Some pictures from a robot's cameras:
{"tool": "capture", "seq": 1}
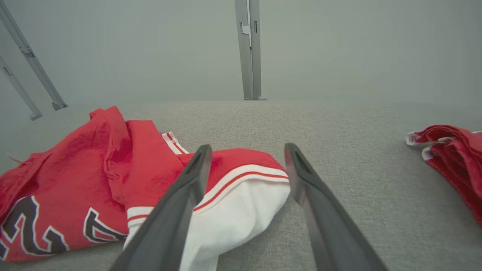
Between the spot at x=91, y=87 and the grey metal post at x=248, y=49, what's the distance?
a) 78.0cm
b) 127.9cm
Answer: a
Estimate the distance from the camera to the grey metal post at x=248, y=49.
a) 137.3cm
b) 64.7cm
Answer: b
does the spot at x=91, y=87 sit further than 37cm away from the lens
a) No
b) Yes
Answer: b
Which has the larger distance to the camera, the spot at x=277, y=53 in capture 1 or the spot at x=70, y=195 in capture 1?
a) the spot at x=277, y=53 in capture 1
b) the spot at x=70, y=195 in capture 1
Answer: a
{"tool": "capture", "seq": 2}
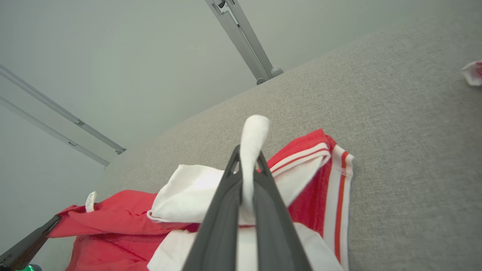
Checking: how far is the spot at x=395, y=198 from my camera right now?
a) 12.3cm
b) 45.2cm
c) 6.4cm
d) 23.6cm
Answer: a
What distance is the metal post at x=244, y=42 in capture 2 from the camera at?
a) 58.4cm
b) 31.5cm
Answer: a
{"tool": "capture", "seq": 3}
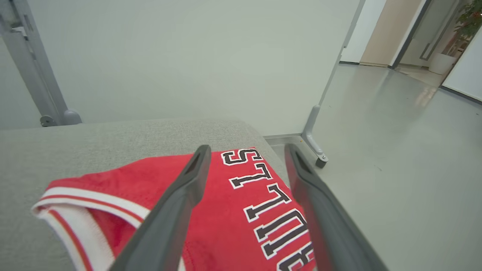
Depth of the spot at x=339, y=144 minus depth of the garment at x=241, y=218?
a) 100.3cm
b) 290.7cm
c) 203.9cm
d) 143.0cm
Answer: a
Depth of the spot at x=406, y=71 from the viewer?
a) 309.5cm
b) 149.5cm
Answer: a
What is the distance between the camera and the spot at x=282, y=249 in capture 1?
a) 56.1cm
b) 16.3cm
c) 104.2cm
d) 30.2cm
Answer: b
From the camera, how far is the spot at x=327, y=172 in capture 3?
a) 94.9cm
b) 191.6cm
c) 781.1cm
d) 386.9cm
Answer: a
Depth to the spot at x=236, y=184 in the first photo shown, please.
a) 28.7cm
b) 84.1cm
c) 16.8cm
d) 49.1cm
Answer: c
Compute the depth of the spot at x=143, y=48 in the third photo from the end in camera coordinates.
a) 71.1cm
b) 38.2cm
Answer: a
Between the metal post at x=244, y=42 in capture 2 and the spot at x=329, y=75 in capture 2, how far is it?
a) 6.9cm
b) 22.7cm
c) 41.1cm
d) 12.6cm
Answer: c
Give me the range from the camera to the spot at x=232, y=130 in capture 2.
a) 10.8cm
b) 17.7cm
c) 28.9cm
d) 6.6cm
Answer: c
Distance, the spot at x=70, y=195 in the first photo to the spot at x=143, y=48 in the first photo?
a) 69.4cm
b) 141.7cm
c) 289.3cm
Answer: a
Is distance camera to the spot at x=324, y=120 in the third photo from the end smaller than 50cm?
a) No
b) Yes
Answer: b
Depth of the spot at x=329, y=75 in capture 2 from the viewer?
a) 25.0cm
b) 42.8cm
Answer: a
